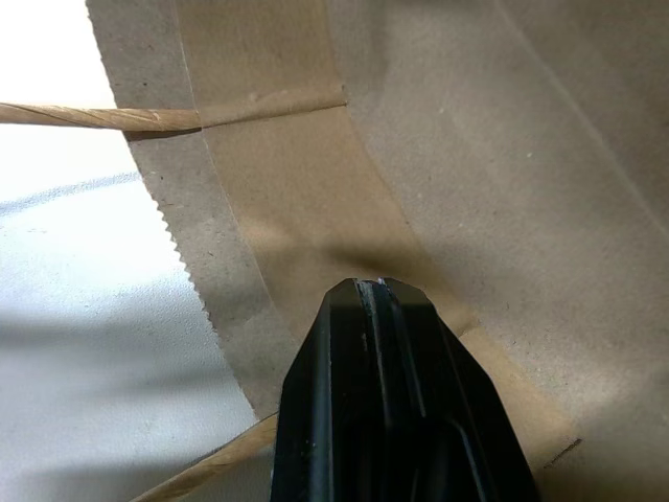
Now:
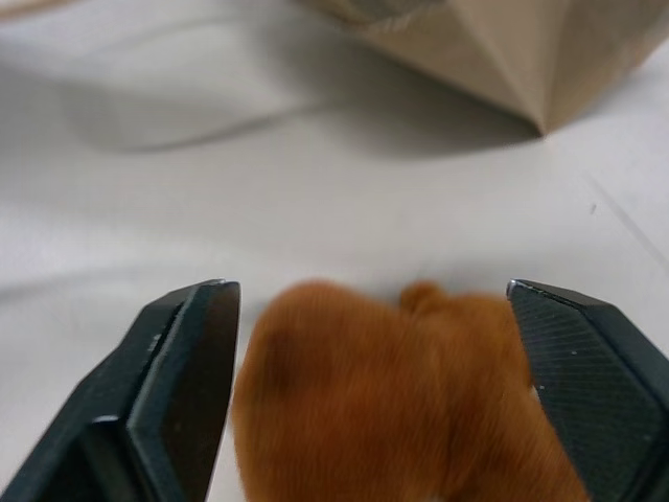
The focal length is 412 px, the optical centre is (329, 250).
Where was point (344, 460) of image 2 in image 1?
out of view
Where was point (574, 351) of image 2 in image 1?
on the gripper
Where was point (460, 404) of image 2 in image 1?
out of view
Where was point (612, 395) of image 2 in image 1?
on the gripper
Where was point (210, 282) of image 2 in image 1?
on the gripper
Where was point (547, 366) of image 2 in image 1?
on the gripper
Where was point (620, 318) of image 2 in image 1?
on the gripper
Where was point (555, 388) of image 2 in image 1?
on the gripper
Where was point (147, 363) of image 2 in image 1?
on the gripper
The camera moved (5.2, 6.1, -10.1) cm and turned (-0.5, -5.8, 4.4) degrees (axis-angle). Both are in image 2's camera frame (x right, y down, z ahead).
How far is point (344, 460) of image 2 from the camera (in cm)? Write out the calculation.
Match in image 1: out of view, so can't triangulate
Depth by eye ≈ 9.3 cm
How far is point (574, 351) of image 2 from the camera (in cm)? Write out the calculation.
Match in image 1: it moves with the camera, so can't triangulate
Depth by eye ≈ 7.7 cm
